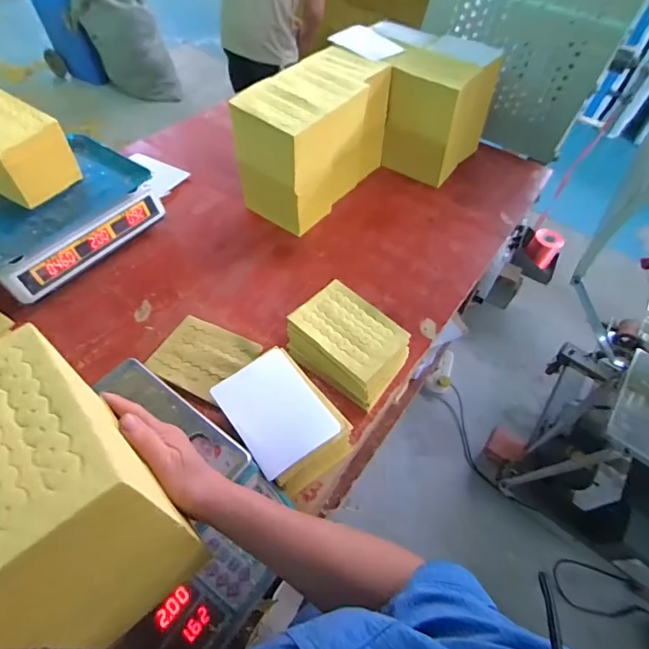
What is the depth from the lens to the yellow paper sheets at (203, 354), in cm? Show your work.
Edges: (144, 364), (262, 348)
True span across the view ~ 20.0 cm
Apparent span = sqrt((262 - 144)**2 + (364 - 348)**2) = 119 px
Focal length ~ 400 px
Depth = focal length * true span / apparent span = 400 * 20.0 / 119 = 67.2 cm
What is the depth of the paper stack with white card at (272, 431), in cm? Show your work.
Edges: (244, 366), (325, 474)
True span across the view ~ 19.0 cm
Apparent span = sqrt((325 - 244)**2 + (474 - 366)**2) = 135 px
Depth = focal length * true span / apparent span = 400 * 19.0 / 135 = 56.3 cm
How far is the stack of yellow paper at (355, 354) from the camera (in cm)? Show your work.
Edges: (297, 307), (395, 378)
True span across the view ~ 19.8 cm
Apparent span = sqrt((395 - 297)**2 + (378 - 307)**2) = 121 px
Depth = focal length * true span / apparent span = 400 * 19.8 / 121 = 65.5 cm
